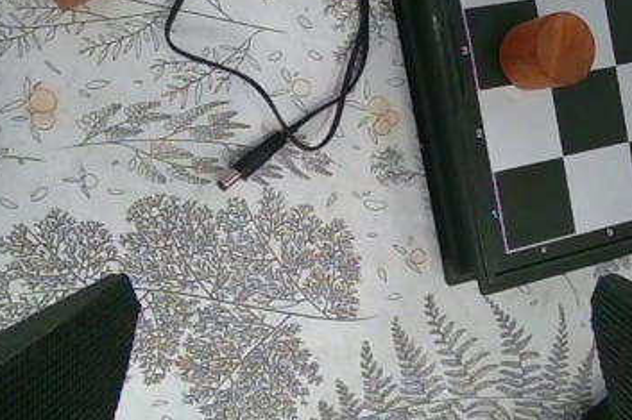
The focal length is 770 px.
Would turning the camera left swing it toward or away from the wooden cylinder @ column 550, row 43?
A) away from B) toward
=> A) away from
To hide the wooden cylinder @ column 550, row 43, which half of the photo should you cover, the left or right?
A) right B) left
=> A) right
